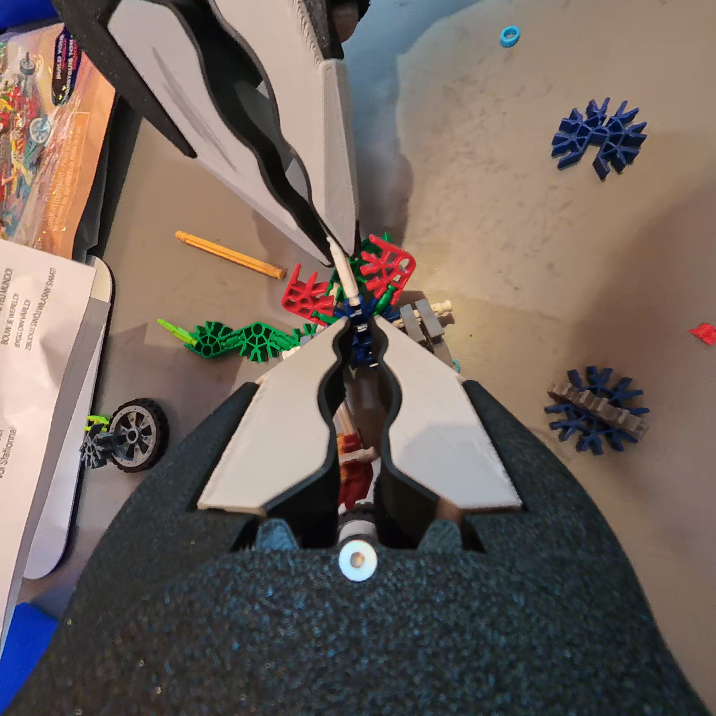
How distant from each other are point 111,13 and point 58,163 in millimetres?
188

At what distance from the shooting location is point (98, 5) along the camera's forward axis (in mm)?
100

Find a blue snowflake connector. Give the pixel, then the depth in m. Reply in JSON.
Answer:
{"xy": [361, 336], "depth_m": 0.145}

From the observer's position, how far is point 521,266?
0.16 metres

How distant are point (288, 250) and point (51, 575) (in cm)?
26.9

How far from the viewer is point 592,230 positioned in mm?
152

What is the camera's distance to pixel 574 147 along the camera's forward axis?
155mm

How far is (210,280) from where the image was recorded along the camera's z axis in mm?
212

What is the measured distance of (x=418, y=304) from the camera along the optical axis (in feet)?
0.49

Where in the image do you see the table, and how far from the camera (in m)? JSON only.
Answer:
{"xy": [500, 240], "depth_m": 0.164}

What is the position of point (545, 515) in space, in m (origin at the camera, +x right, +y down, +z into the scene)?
(0.036, 0.030, 0.061)

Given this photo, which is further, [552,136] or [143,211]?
[143,211]

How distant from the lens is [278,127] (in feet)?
0.36

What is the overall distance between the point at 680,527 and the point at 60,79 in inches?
18.62

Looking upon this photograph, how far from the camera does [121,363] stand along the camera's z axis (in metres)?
0.23

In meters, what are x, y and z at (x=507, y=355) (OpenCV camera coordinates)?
(0.074, -0.002, 0.158)

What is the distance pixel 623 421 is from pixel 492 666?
12.4 cm

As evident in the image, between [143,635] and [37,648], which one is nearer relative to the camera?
[143,635]

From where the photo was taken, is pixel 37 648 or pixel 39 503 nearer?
pixel 39 503
